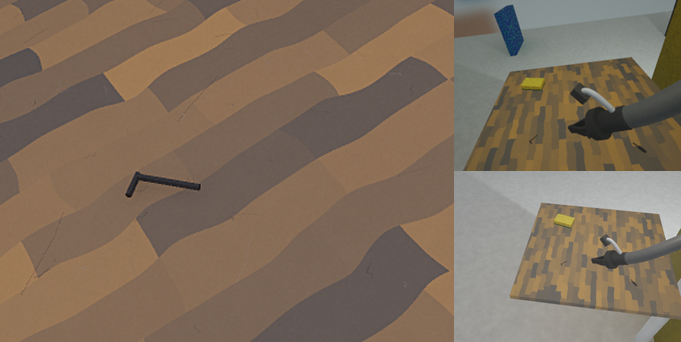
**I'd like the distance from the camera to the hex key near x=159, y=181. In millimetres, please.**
roughly 275 mm

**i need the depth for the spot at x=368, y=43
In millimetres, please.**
roughly 319 mm

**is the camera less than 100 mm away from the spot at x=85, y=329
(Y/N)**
N

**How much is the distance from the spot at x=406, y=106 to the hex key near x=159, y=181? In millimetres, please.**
roughly 134 mm

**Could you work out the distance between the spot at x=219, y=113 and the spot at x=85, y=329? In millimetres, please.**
roughly 134 mm

